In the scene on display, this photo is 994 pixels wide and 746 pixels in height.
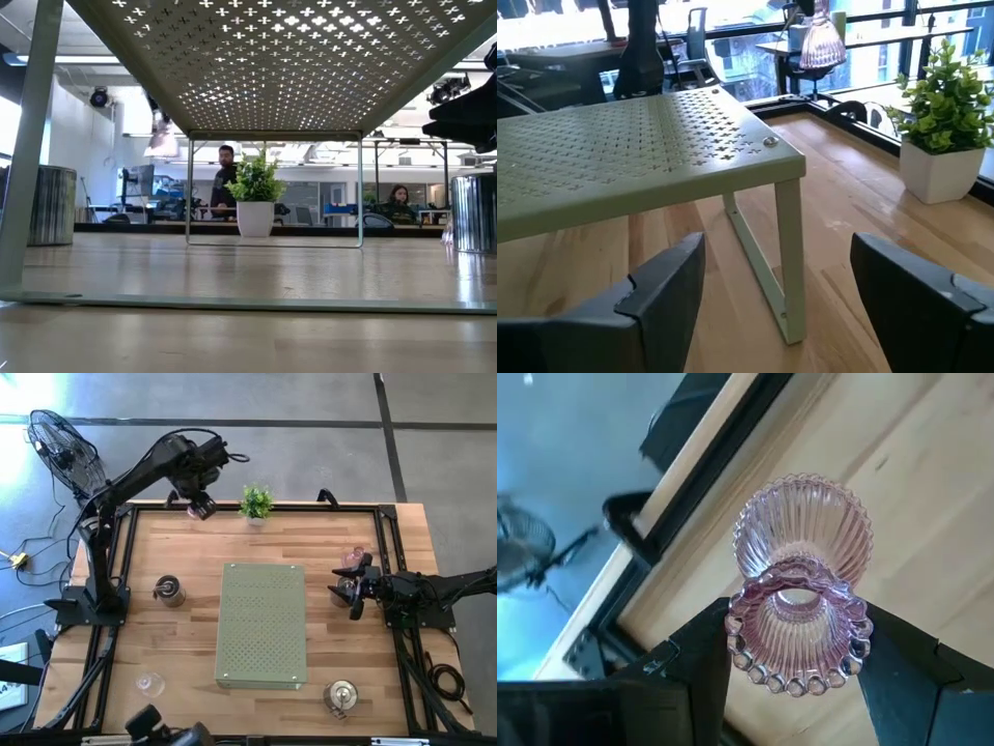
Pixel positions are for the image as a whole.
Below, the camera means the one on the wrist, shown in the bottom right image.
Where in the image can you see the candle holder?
(800,590)

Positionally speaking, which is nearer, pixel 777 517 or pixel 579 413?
pixel 777 517

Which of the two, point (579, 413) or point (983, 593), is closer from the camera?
point (983, 593)

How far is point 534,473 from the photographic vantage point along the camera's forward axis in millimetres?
1414

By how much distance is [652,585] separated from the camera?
0.38m

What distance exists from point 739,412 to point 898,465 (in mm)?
145

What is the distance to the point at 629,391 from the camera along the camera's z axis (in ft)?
4.00

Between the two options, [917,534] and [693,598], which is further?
[693,598]

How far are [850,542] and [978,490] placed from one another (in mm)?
218

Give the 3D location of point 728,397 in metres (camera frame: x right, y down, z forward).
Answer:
(-0.015, -0.145, 0.301)

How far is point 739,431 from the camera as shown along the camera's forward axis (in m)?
0.30

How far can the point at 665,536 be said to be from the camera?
0.34 metres

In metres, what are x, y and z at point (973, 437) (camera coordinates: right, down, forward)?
(0.185, -0.099, 0.261)

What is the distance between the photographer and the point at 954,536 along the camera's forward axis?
0.28 metres

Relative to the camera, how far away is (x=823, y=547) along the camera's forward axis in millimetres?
126

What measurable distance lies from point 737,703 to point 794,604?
12.24 inches

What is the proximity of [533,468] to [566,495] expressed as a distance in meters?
0.18

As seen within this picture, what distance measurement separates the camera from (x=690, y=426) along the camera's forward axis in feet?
1.08
